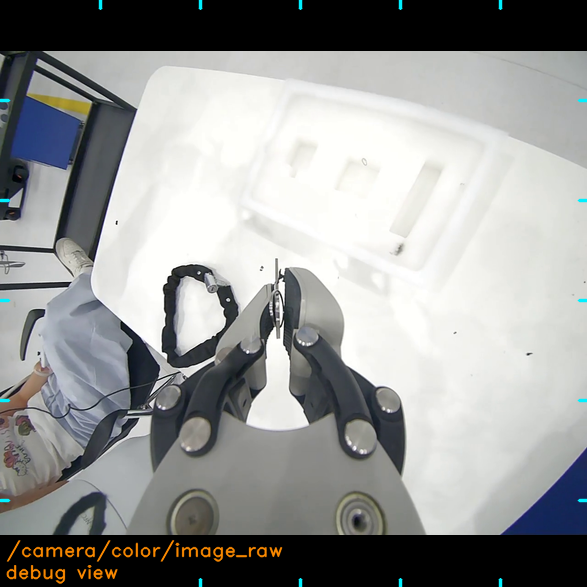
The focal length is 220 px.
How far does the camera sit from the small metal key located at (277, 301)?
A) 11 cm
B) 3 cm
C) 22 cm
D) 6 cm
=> A
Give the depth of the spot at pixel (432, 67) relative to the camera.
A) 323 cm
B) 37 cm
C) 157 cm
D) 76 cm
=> D
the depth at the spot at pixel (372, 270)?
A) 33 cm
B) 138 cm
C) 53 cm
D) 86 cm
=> A
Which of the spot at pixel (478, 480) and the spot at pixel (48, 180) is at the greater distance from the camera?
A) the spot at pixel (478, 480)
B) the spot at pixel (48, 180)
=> B
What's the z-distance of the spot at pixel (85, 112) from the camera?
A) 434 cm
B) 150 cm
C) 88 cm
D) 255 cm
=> B
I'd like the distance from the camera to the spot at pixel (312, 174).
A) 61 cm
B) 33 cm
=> B
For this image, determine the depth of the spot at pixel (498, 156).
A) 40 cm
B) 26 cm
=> B
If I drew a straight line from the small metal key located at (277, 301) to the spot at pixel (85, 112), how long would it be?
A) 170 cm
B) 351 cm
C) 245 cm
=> C
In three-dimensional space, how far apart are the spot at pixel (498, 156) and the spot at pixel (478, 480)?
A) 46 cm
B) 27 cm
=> A
